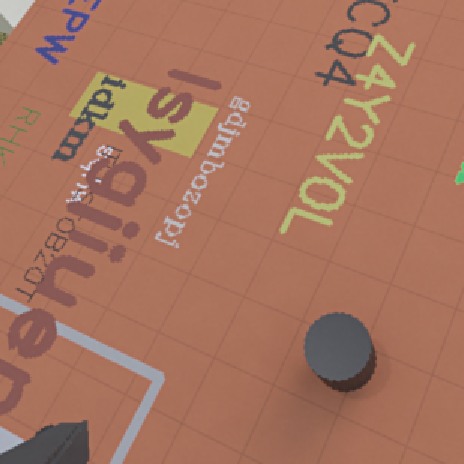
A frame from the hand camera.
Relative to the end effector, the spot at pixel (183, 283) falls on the left.
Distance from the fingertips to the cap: 0.072 m.
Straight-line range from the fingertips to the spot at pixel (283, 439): 0.091 m.
